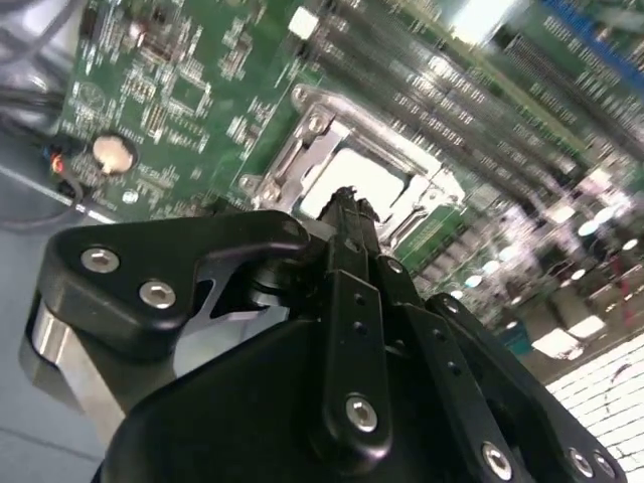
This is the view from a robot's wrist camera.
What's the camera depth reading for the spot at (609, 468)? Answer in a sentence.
Relative to the camera, the spot at (609, 468) sits at a depth of 0.079 m.
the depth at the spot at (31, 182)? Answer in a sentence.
The spot at (31, 182) lies at roughly 0.215 m from the camera.
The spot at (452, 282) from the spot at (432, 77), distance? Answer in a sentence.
A straight line from the spot at (452, 282) to the spot at (432, 77) would be 0.124 m long.
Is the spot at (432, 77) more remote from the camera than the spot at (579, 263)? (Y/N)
N
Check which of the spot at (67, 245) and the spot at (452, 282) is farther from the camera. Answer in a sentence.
Of the spot at (67, 245) and the spot at (452, 282), the one with the larger depth is the spot at (452, 282).
